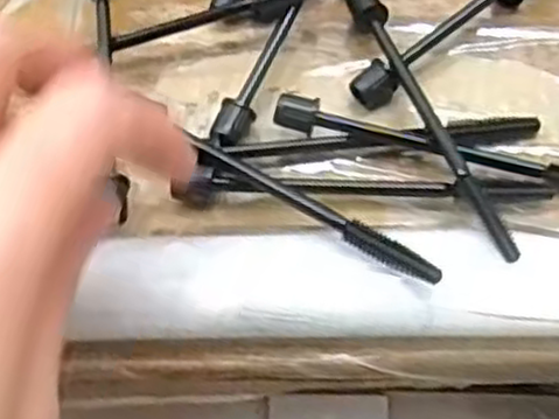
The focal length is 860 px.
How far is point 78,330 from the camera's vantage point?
0.680 feet

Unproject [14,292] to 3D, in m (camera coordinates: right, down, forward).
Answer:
(-0.043, 0.013, 0.141)

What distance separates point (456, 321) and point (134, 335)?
77mm

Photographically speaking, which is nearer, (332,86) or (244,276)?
(244,276)

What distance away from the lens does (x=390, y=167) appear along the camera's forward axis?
243mm

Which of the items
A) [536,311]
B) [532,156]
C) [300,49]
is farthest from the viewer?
[300,49]

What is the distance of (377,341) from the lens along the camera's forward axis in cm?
21.4

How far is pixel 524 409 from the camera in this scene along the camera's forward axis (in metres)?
0.289

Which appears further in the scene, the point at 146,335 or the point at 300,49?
the point at 300,49

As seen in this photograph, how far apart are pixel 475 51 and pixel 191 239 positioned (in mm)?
108

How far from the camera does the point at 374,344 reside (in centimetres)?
21.4

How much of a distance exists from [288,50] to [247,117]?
0.032m

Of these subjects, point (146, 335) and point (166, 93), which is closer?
point (146, 335)

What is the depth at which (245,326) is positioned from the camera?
0.209 m

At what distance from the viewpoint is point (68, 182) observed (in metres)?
0.151

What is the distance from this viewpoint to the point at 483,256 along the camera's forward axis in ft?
0.691

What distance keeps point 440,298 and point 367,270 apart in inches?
0.73

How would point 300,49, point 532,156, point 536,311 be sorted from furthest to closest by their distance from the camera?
1. point 300,49
2. point 532,156
3. point 536,311

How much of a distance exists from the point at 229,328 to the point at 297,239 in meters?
0.027

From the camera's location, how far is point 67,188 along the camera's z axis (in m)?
0.150

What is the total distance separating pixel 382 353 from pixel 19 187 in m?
0.104

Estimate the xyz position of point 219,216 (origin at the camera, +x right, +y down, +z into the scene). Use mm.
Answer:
(-16, 2, 229)

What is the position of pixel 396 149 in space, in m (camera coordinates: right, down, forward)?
(0.033, -0.017, 0.246)
